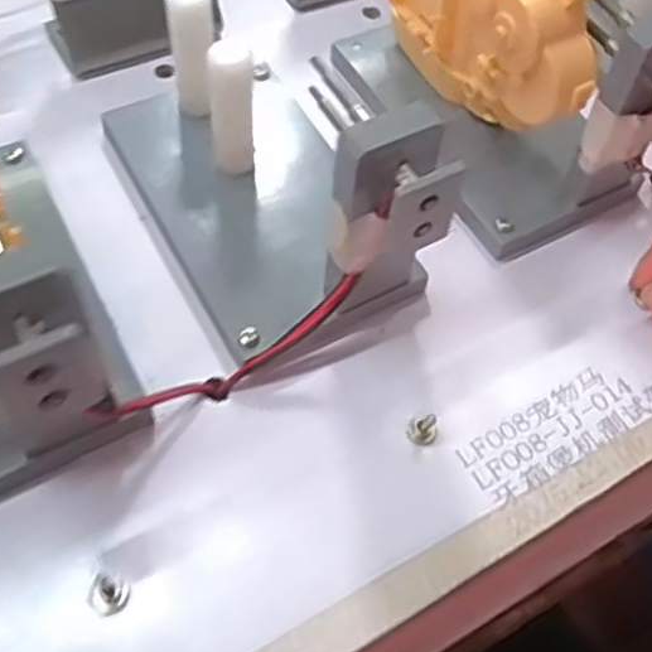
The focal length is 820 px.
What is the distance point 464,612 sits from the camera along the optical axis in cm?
29.5

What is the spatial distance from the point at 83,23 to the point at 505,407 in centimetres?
21.5

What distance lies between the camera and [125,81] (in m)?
0.321

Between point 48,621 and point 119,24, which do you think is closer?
point 48,621

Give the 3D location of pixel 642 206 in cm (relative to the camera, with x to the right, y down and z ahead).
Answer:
(12.2, -4.6, 30.7)

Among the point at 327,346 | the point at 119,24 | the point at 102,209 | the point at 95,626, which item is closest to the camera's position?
the point at 95,626

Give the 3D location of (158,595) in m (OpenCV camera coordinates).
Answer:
(-0.044, 0.071, 0.224)

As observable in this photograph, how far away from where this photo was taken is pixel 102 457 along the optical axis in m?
0.239

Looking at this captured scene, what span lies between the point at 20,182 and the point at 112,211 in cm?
3.3

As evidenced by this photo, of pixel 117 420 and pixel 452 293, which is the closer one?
pixel 117 420

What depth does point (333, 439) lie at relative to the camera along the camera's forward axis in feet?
0.818

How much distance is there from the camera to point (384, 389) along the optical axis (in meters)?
0.257

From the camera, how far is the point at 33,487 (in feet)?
0.766

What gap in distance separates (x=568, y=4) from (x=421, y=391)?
0.429ft

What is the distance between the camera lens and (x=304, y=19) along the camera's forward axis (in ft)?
1.161

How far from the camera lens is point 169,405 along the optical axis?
0.251 meters

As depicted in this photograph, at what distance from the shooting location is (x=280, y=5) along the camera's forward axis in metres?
0.359

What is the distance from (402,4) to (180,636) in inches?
9.37

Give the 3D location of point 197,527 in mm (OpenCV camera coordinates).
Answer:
(-36, 56, 234)

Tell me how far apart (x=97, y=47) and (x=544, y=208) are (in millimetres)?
185

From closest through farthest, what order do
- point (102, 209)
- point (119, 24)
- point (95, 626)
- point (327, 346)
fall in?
1. point (95, 626)
2. point (327, 346)
3. point (102, 209)
4. point (119, 24)

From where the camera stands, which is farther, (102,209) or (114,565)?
(102,209)

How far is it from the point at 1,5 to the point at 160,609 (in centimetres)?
25.1
